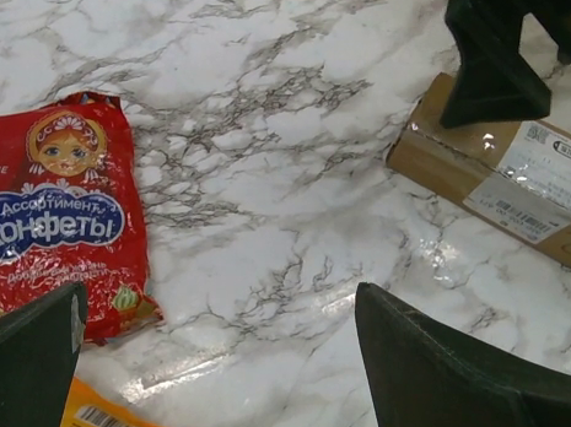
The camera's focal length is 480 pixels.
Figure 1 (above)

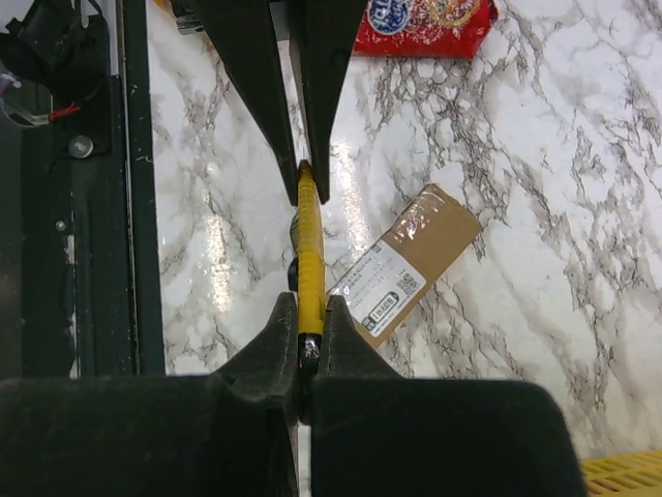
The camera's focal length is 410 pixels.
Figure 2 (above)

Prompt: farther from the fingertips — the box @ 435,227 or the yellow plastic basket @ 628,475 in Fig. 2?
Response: The box

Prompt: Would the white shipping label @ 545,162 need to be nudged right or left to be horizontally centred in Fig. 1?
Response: Left

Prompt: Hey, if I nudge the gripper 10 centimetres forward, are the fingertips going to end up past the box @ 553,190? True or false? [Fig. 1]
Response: False

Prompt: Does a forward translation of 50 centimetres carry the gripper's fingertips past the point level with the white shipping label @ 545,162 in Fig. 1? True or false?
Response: True

